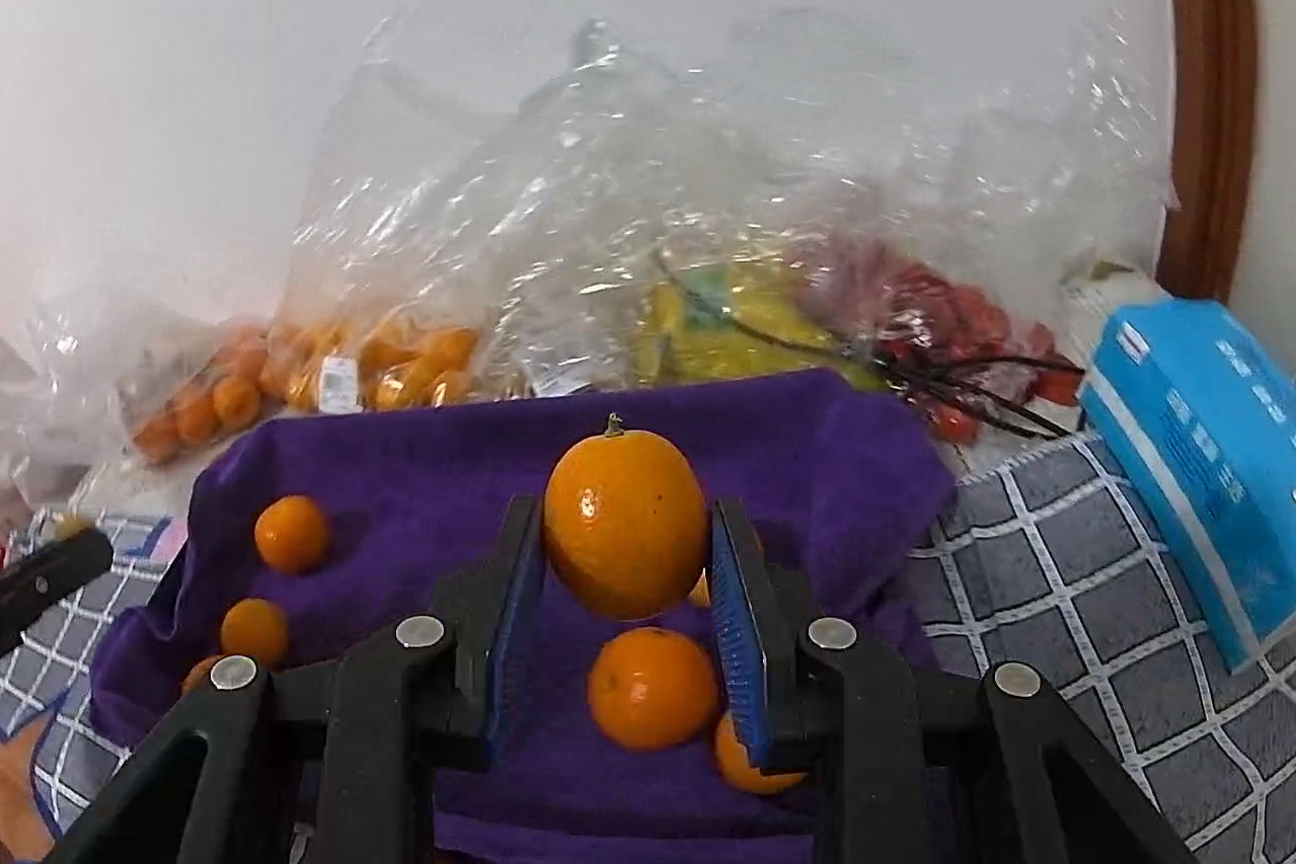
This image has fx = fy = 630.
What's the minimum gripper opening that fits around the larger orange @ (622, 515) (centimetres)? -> 3.0 cm
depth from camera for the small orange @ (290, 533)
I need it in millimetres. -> 266 mm
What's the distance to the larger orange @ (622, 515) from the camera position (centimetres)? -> 10.4 cm
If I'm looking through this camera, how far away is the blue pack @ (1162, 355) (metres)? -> 0.181 m
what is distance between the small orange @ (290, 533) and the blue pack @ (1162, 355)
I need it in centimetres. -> 39.9 cm
